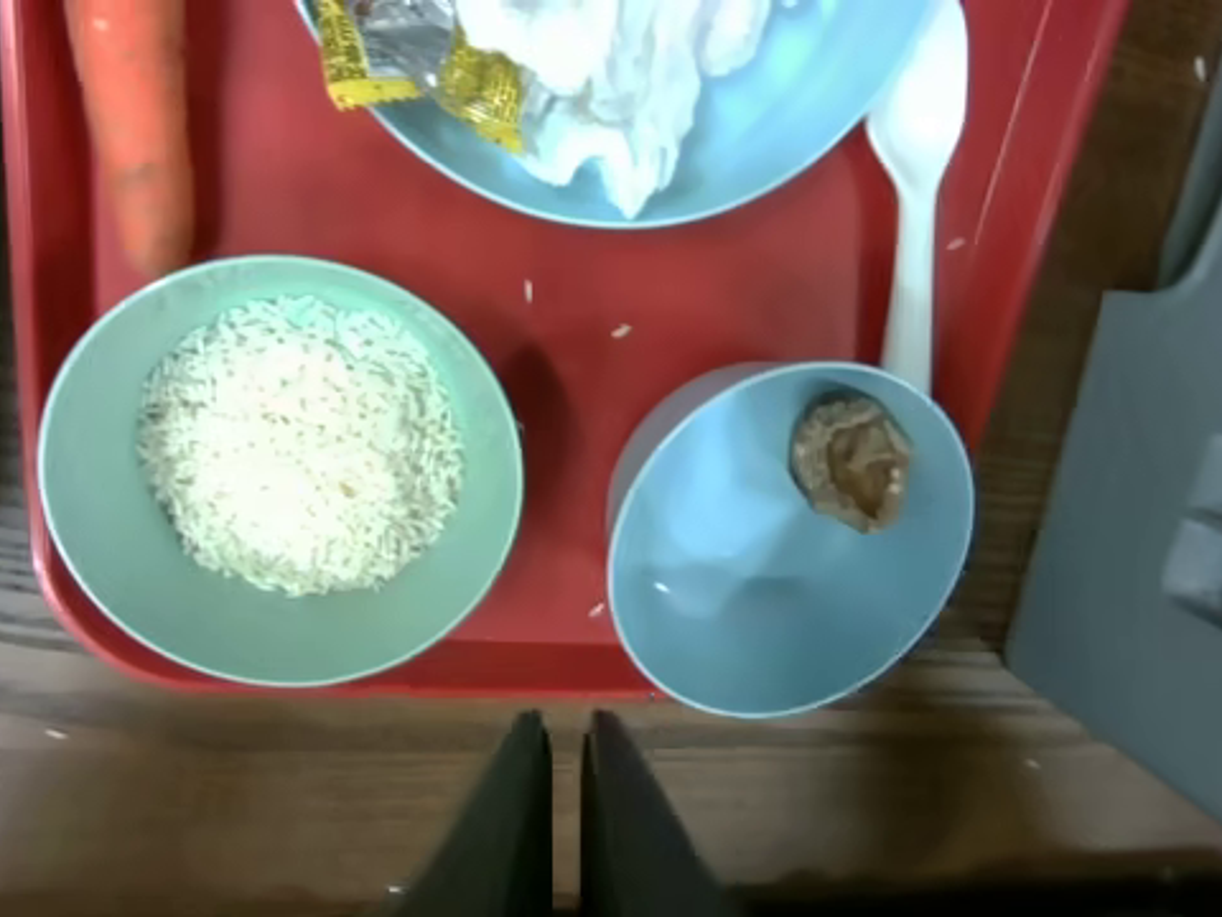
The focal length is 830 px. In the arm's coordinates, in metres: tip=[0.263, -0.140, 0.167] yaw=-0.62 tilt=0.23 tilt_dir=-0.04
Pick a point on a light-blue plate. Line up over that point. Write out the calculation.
Light-blue plate: at (780, 110)
Where the gripper would land: (466, 403)
Offset right in the picture ≈ 0.096 m
Offset up in the picture ≈ 0.083 m
Picture right, in the arm's axes = (cos(yaw), sin(yaw)) = (cos(-0.62), sin(-0.62)) = (0.814, -0.581)
Picture up, in the arm's axes = (-sin(yaw), cos(yaw)) = (0.581, 0.814)
Move = offset right × picture right + offset up × picture up = 0.096 × (0.814, -0.581) + 0.083 × (0.581, 0.814) = (0.126, 0.012) m
Goal = tip + move = (0.263, -0.140) + (0.126, 0.012) = (0.389, -0.128) m
Length of the move = √(0.126² + 0.012²) = 0.127 m
Lined up already (within 0.02 m)? 0.127 ≥ 0.02, so no
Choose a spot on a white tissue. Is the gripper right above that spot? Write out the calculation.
White tissue: at (619, 54)
Where the gripper would land: (466, 403)
Offset right in the picture ≈ 0.035 m
Offset up in the picture ≈ 0.090 m
Picture right, in the arm's axes = (cos(yaw), sin(yaw)) = (cos(-0.62), sin(-0.62)) = (0.814, -0.581)
Picture up, in the arm's axes = (-sin(yaw), cos(yaw)) = (0.581, 0.814)
Move = offset right × picture right + offset up × picture up = 0.035 × (0.814, -0.581) + 0.090 × (0.581, 0.814) = (0.081, 0.053) m
Goal = tip + move = (0.263, -0.140) + (0.081, 0.053) = (0.344, -0.087) m
Length of the move = √(0.081² + 0.053²) = 0.097 m
Lined up (within 0.02 m)? 0.097 ≥ 0.02, so no
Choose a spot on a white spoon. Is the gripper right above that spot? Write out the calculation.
White spoon: at (915, 123)
Where the gripper would land: (466, 403)
Offset right in the picture ≈ 0.138 m
Offset up in the picture ≈ 0.081 m
Picture right, in the arm's axes = (cos(yaw), sin(yaw)) = (cos(-0.62), sin(-0.62)) = (0.814, -0.581)
Picture up, in the arm's axes = (-sin(yaw), cos(yaw)) = (0.581, 0.814)
Move = offset right × picture right + offset up × picture up = 0.138 × (0.814, -0.581) + 0.081 × (0.581, 0.814) = (0.159, -0.014) m
Goal = tip + move = (0.263, -0.140) + (0.159, -0.014) = (0.422, -0.154) m
Length of the move = √(0.159² + (-0.014)²) = 0.160 m
Lined up (within 0.02 m)? 0.160 ≥ 0.02, so no
